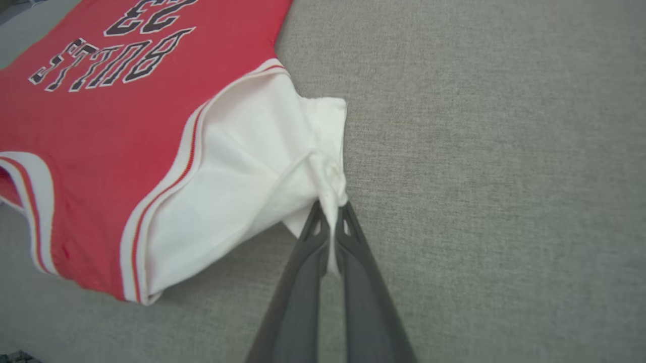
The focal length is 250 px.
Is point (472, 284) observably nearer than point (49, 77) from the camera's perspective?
Yes

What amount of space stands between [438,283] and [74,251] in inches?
8.03

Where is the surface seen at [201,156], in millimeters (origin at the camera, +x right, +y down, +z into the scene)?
(-72, -15, 146)

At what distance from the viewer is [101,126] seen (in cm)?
17.5

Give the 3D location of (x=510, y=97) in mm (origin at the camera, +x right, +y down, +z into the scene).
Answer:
(113, -51, 145)

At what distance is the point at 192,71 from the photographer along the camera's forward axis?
184mm

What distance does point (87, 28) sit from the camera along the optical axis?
238 millimetres

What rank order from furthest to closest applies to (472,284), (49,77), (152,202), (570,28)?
1. (49,77)
2. (570,28)
3. (152,202)
4. (472,284)

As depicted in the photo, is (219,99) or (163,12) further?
(163,12)

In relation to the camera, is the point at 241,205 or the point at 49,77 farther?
the point at 49,77

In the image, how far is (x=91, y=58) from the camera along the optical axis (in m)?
0.214

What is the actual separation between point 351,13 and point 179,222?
0.188 meters

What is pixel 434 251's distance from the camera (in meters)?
0.122

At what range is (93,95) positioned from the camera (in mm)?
191

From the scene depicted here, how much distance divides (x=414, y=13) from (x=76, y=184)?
0.859 feet

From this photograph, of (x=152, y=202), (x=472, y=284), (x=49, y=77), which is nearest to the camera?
(x=472, y=284)

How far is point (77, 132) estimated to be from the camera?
0.578 feet

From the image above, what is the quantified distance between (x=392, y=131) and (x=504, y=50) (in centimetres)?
9.5

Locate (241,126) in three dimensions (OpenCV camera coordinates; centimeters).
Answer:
(-5.0, -3.4, 15.3)

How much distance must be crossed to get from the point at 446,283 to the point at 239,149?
128 mm

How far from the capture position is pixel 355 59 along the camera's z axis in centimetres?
17.3

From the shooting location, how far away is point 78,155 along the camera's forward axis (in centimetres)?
16.7

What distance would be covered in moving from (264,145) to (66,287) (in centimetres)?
15.6
